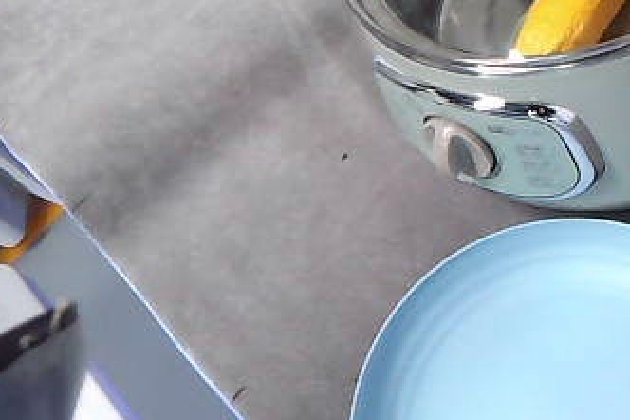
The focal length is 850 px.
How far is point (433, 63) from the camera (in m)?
0.38
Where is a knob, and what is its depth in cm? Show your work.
Pixel: (462, 154)
Endpoints: (424, 135), (493, 169)
Size in the image = √((493 − 424)² + (169 − 135)²) = 77 px
Actual size ≈ 3.7 cm
Distance from the camera = focal length × actual size / size in the image = 850 × 3.7 / 77 = 40.8 cm
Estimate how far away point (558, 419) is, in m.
0.40
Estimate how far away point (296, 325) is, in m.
0.49
